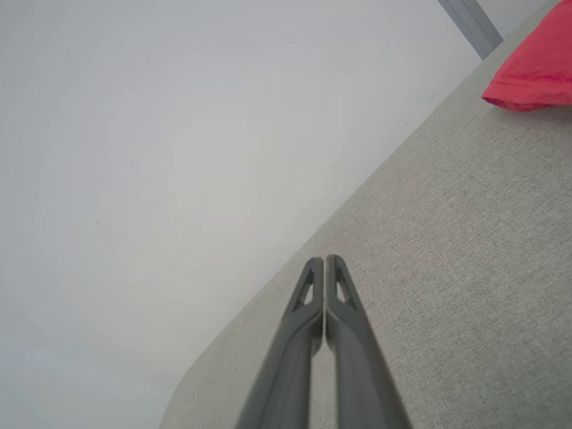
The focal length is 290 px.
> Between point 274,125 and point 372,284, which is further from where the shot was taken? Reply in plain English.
Point 274,125 is more distant.
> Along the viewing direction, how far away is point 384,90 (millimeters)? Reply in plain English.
546 mm, roughly.
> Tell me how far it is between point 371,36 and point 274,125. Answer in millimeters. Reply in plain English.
About 238 mm.
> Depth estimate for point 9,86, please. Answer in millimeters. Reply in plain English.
That's 532 mm.
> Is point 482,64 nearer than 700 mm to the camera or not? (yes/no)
yes
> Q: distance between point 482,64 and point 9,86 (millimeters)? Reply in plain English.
Just about 755 mm.
